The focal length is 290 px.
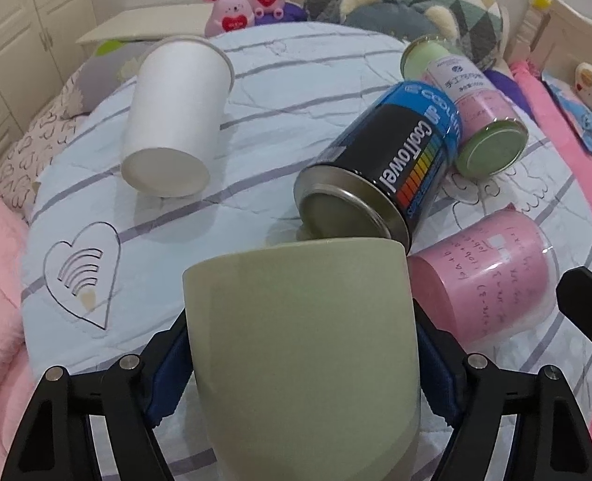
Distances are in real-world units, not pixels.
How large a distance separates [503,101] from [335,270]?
0.637ft

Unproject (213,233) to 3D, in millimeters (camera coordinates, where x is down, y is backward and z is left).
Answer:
(-4, -155, 46)

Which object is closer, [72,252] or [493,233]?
[493,233]

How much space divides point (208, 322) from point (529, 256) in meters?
0.132

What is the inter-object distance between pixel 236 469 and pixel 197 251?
0.110m

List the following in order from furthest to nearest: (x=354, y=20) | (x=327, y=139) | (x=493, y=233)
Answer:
(x=354, y=20)
(x=327, y=139)
(x=493, y=233)

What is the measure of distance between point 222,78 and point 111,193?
10.5 centimetres

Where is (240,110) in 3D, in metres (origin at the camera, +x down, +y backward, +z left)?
(-0.100, -0.206, 0.043)

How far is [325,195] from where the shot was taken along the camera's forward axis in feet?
0.397

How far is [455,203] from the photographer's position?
18.0 cm

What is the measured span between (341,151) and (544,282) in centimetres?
11.7

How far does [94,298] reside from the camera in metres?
0.129

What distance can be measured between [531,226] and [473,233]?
0.034 metres

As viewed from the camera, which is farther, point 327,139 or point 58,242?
point 327,139

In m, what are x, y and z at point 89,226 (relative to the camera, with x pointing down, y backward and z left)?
(-0.007, -0.149, 0.131)

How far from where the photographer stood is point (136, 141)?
0.408 feet

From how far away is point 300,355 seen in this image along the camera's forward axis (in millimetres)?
65

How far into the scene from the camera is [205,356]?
77 millimetres

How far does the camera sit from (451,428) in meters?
0.112

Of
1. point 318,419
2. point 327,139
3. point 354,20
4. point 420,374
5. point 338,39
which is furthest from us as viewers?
point 354,20

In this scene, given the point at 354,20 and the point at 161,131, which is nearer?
the point at 161,131

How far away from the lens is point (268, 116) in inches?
8.04

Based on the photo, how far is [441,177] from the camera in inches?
5.21
